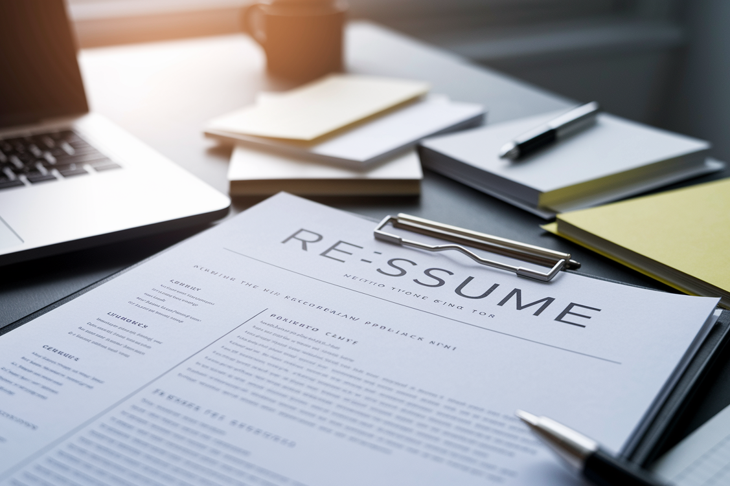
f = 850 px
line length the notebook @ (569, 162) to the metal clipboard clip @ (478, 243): 5.0 inches
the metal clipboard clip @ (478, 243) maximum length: 4.1 inches
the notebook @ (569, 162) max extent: 7.3 inches
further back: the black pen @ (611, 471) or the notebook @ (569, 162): the notebook
